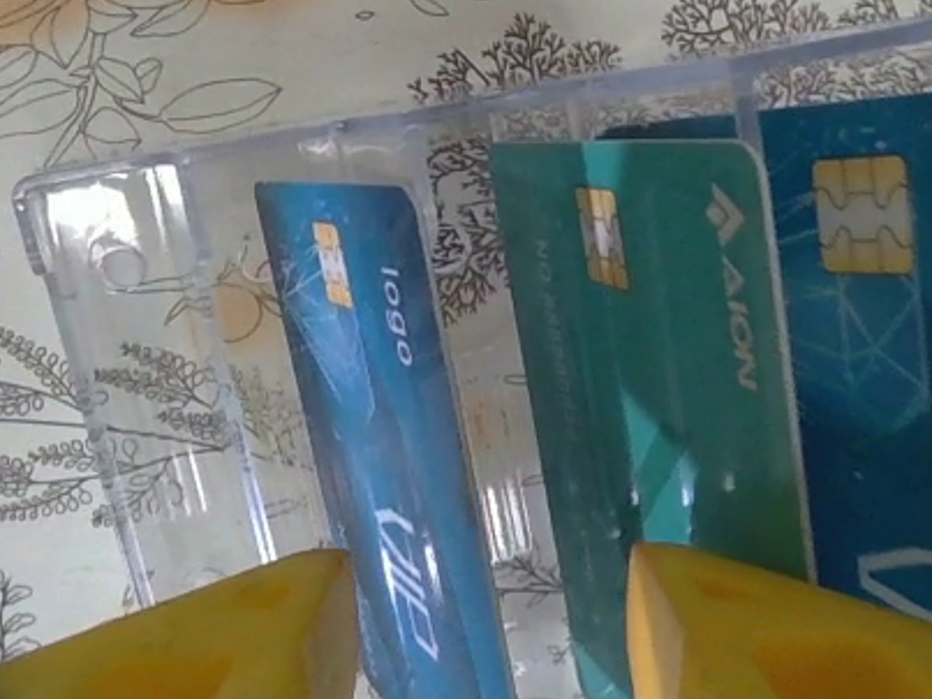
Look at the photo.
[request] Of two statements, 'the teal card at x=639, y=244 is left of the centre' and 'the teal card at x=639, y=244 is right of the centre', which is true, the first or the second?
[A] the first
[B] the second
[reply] B
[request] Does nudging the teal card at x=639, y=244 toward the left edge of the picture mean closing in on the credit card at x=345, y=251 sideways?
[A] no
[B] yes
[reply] B
